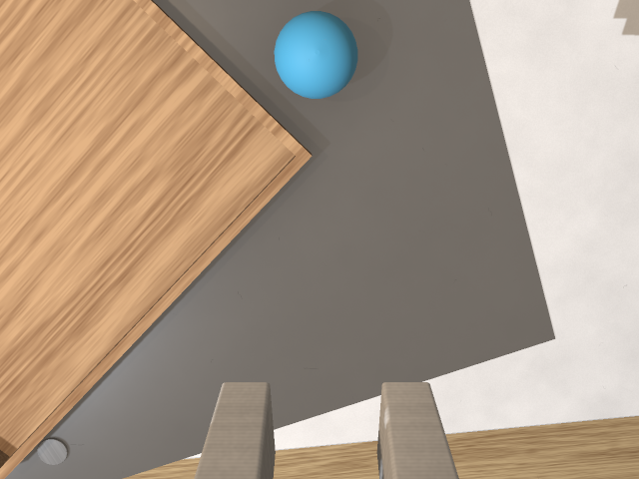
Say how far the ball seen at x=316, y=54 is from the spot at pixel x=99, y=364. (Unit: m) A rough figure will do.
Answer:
approx. 0.21 meters
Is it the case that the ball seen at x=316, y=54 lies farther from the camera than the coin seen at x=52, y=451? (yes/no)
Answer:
no
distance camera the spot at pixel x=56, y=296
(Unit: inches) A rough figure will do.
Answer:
approx. 13 inches
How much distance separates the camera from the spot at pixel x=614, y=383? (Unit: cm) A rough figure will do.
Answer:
approx. 36 centimeters
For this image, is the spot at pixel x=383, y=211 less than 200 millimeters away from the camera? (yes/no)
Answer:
no
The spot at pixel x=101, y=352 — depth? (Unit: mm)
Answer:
approx. 342 millimeters
